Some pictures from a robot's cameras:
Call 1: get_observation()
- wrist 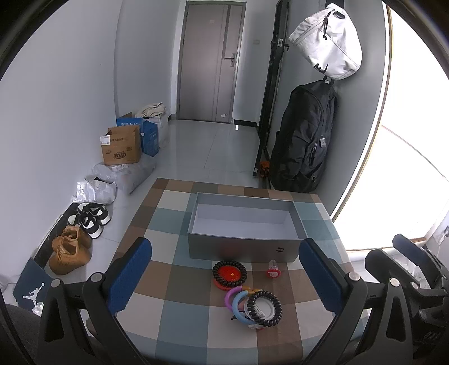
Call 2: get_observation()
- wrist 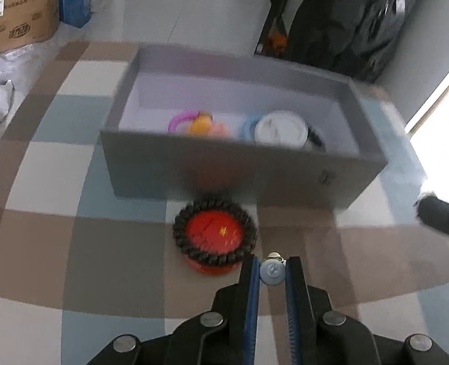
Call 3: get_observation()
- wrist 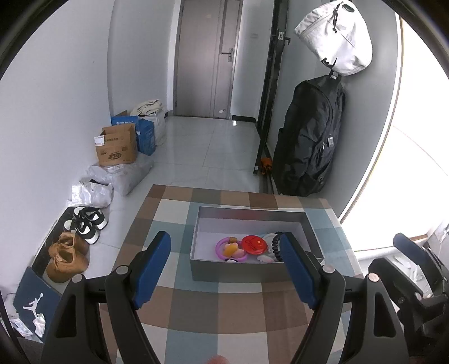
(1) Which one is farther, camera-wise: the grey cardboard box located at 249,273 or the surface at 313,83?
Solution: Out of the grey cardboard box located at 249,273 and the surface at 313,83, the one further from the camera is the surface at 313,83.
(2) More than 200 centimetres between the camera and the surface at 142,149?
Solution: no
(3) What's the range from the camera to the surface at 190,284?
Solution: From the look of it, the surface at 190,284 is 21.9 centimetres from the camera.
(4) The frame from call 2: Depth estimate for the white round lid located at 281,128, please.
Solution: Along the camera's viewing axis, the white round lid located at 281,128 is 22.1 centimetres out.
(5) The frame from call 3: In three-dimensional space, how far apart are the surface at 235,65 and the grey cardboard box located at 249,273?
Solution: Measured point to point, the surface at 235,65 and the grey cardboard box located at 249,273 are 246.0 centimetres apart.
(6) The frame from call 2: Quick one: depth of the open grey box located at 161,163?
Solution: From the lens, the open grey box located at 161,163 is about 15.9 centimetres away.
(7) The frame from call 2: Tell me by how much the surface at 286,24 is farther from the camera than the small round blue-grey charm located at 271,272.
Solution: The depth offset of the surface at 286,24 relative to the small round blue-grey charm located at 271,272 is 109.2 centimetres.
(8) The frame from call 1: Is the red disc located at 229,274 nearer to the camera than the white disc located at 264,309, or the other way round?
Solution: Measured from the camera, the closer of the white disc located at 264,309 and the red disc located at 229,274 is the white disc.
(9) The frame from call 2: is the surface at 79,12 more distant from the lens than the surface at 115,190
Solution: yes
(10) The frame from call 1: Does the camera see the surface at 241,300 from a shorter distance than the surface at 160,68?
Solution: yes
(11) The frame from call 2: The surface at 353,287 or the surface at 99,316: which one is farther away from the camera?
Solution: Of the surface at 353,287 and the surface at 99,316, the one farther from the camera is the surface at 353,287.
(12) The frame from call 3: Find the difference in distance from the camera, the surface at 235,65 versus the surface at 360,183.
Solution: The camera's distance to the surface at 235,65 is greater than its distance to the surface at 360,183 by 149.8 centimetres.
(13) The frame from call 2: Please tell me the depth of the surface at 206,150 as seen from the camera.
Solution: Relative to the camera, the surface at 206,150 sits at a depth of 15.2 centimetres.
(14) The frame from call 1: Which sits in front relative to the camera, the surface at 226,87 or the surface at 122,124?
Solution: Depth-wise, of the surface at 226,87 and the surface at 122,124, the nearer is the surface at 122,124.
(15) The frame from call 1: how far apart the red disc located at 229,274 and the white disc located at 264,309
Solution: The red disc located at 229,274 and the white disc located at 264,309 sit about 7.9 centimetres from each other.
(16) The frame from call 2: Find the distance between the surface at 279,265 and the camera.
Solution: The range from the camera to the surface at 279,265 is 11.2 centimetres.
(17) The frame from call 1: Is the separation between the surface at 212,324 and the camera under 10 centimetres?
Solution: no
